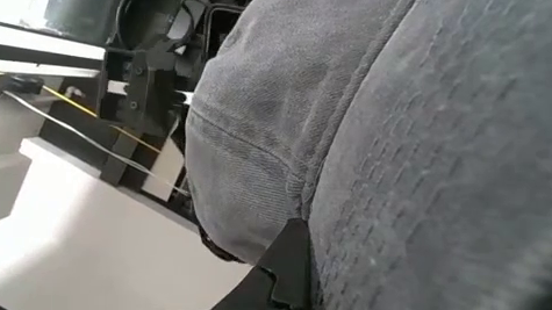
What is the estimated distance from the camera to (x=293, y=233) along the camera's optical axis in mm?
92

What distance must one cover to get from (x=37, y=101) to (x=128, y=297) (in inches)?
70.48

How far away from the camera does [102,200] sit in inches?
133.47

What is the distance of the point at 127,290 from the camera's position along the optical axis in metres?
3.177

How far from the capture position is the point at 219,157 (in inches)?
5.47

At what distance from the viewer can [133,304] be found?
314.1 cm

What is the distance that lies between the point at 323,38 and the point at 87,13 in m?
3.292

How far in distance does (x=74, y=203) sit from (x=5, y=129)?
2.638 feet

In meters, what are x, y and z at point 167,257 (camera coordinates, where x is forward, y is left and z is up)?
(3.369, 0.969, -0.920)

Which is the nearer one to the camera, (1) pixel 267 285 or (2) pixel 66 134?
(1) pixel 267 285

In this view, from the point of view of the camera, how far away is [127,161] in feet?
10.800

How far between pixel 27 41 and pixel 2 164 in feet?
6.274

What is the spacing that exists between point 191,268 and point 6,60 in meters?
2.300

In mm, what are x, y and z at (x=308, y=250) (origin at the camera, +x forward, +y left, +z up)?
(85, -7, -22)

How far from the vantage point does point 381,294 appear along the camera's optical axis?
2.47 inches

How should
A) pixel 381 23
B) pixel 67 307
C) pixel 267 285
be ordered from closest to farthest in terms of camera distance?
pixel 267 285, pixel 381 23, pixel 67 307

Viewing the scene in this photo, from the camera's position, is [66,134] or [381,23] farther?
[66,134]

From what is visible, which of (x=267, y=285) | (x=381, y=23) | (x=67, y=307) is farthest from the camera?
(x=67, y=307)

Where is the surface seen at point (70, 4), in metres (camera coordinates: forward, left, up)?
(2.702, 1.447, 1.060)

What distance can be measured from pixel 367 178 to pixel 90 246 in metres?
3.651

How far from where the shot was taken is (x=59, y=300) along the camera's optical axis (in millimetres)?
3015

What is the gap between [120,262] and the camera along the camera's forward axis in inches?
128.25

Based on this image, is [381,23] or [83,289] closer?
[381,23]
